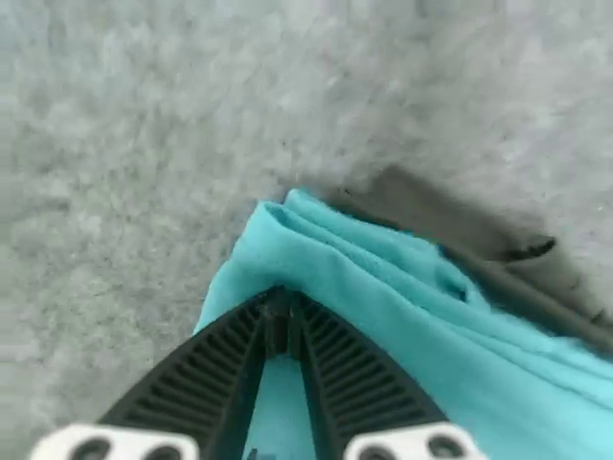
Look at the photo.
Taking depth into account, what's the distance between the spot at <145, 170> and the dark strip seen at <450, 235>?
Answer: 9.2 cm.
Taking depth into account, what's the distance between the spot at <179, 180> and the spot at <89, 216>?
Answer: 2.6 cm.
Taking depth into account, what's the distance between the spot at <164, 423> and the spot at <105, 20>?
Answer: 10.7 cm.
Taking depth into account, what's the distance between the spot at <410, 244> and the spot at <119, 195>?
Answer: 8.4 cm.
